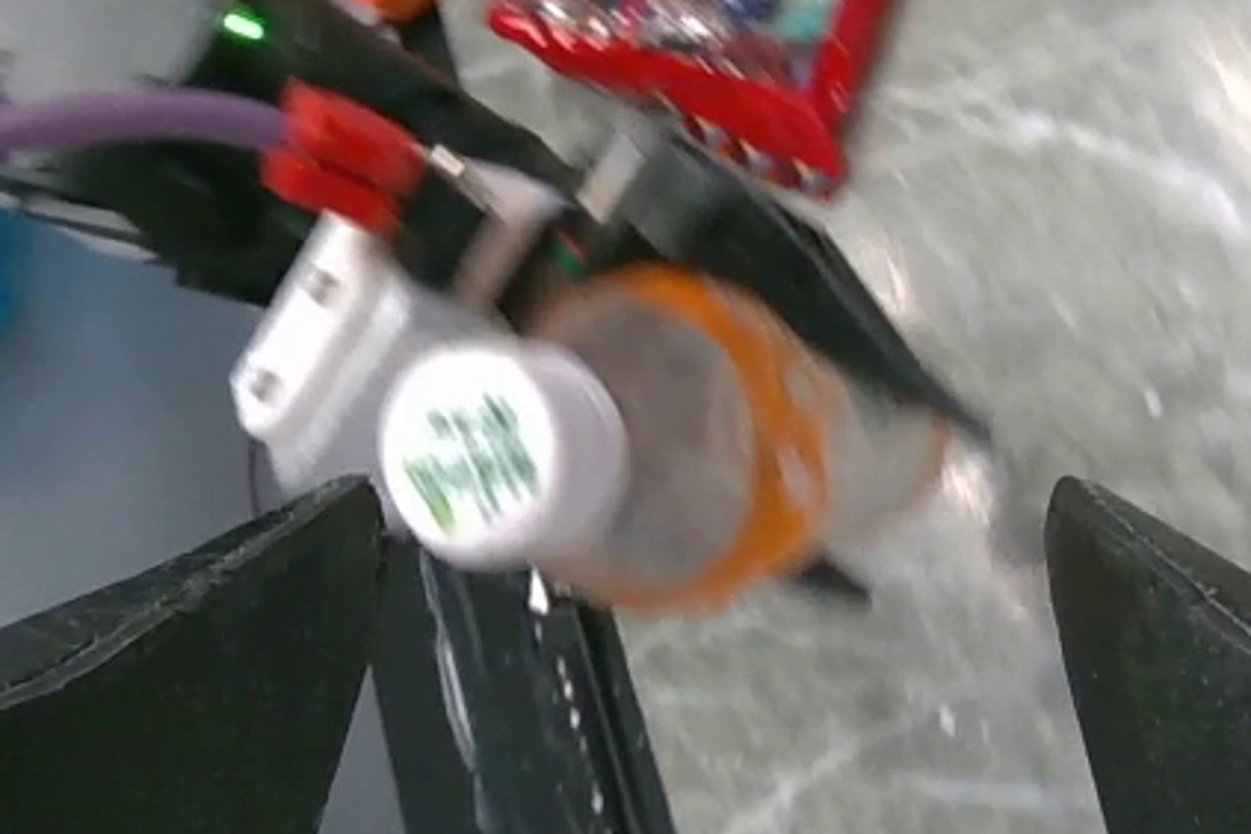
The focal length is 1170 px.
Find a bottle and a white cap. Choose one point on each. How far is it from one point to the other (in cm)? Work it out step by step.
Bottle: pixel (660, 451), depth ~ 18.6 cm
White cap: pixel (504, 436), depth ~ 15.9 cm
Difference across the image ~ 2.0 cm
Depth difference = 18.6 - 15.9 = 2.7 cm
Total distance = sqrt(difference across the image**2 + depth difference**2) = sqrt(2.0**2 + 2.7**2) = 3.4 cm
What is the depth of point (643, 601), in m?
0.20
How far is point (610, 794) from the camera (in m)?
0.52
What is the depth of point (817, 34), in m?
0.50
